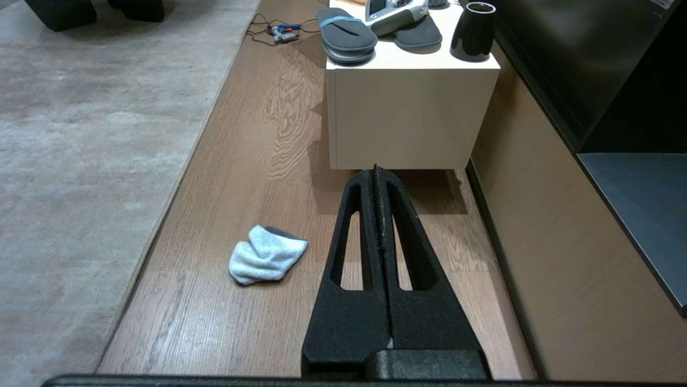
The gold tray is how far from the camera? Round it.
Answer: Can't see any gold tray
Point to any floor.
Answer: (x=252, y=162)
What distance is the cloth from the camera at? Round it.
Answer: About 82cm
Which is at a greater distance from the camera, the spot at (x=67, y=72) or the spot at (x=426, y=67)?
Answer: The spot at (x=67, y=72)
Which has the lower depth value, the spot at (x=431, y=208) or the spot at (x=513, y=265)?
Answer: The spot at (x=513, y=265)
